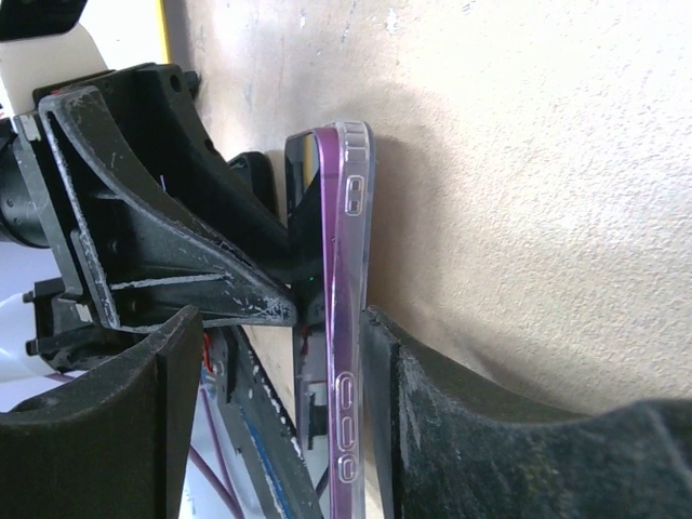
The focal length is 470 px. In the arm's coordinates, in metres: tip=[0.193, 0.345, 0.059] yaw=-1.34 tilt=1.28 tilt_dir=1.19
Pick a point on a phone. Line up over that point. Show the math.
Phone: at (327, 216)
Going straight down, the gripper lands at: (331, 307)
Gap right in the image ≈ -0.003 m
Gap up in the image ≈ 0.030 m
Image right, in the arm's axes = (cos(yaw), sin(yaw)) = (cos(-1.34), sin(-1.34)) = (0.229, -0.973)
Image up, in the arm's axes = (-sin(yaw), cos(yaw)) = (0.973, 0.229)
Move = gap right · image right + gap up · image up = -0.003 · (0.229, -0.973) + 0.030 · (0.973, 0.229) = (0.029, 0.010) m
New position = tip + move = (0.193, 0.345) + (0.029, 0.010) = (0.222, 0.355) m
Distance to move = √(0.029² + 0.010²) = 0.031 m
Lined up to begin with (within 0.02 m)? 0.031 ≥ 0.02, so no
